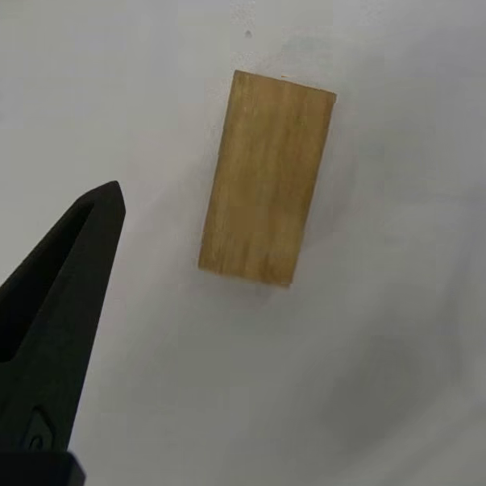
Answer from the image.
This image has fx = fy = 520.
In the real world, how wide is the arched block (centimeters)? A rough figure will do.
~3 cm
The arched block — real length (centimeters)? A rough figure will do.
~6 cm
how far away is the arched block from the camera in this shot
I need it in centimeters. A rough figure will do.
~15 cm
